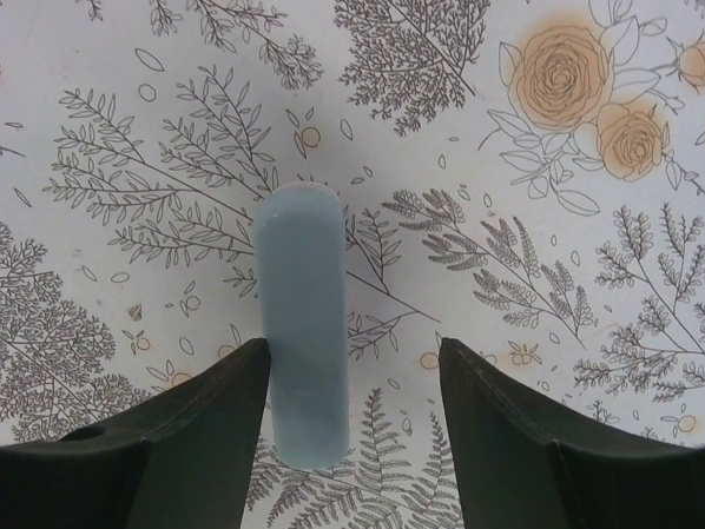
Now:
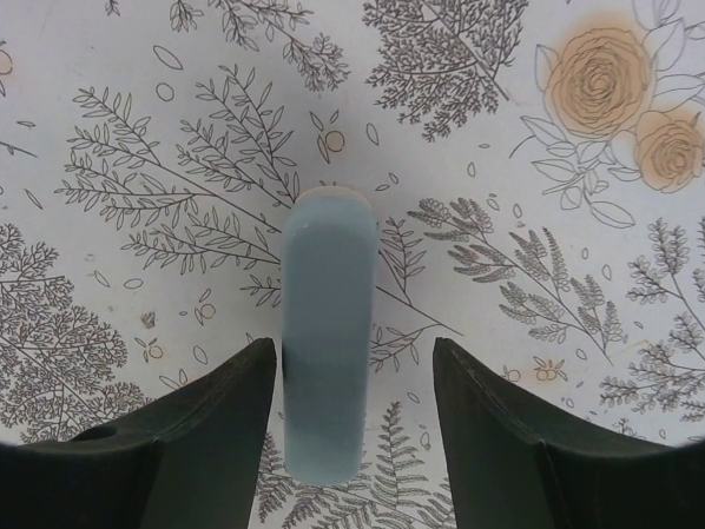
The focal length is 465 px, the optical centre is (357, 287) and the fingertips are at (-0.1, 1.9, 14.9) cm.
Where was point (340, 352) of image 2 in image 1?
[317, 340]
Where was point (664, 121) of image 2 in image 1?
[623, 113]
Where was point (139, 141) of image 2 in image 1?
[124, 140]
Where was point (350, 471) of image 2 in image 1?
[336, 459]
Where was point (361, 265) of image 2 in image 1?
[331, 254]
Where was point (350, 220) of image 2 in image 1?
[319, 212]
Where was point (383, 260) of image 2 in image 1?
[361, 251]
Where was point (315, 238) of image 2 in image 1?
[285, 229]
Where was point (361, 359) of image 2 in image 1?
[339, 347]
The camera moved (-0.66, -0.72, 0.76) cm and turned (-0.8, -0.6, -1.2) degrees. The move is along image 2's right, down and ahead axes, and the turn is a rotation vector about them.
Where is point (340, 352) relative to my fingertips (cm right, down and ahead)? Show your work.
In image 1: (317, 340)
Lens distortion: small
With the camera's turn undone = (317, 340) rotated by (0.8, 0.6, 1.2) degrees = (321, 333)
Shift in x = 321 - 340 = -19 px
Pixels from centre = 321 - 357 = -36 px
Depth = (focal length * move right - pixels from centre * move ahead) / shift = (465 * (-0.66) - (-36) * 0.76) / (-19) = (-306.9 - (-27.36)) / (-19) = -279.54 / (-19) = 14.7 cm
Right of the camera = (x - centre x) * depth / focal length = (340 - 357) * 14.7 / 465 = -0.5 cm
Down from the camera = (y - centre y) * depth / focal length = (352 - 287) * 14.7 / 465 = 2.1 cm
Offset = (right, down, depth) - fingertips = (-0.5, 2.1, 14.7) - (-0.1, 1.9, 14.9) = (-0.4, 0.2, -0.2) cm
Between the fingers? yes
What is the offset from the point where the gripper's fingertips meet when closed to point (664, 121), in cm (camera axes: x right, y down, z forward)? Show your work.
In image 1: (623, 113)
Lens distortion: small
With the camera's turn undone = (623, 113) rotated by (0.8, 0.6, 1.2) degrees = (635, 110)
Shift in x = 635 - 664 = -29 px
Pixels from centre = 635 - 357 = 278 px
Depth = (focal length * move right - pixels from centre * move ahead) / shift = (465 * (-0.66) - 278 * 0.76) / (-29) = (-306.9 - 211.28) / (-29) = -518.18 / (-29) = 17.9 cm
Right of the camera ≈ 12.0 cm
Down from the camera ≈ -6.5 cm
Offset = (right, down, depth) - fingertips = (12.0, -6.5, 17.9) - (-0.1, 1.9, 14.9) = (12.1, -8.4, 3.0) cm
Between the fingers? no
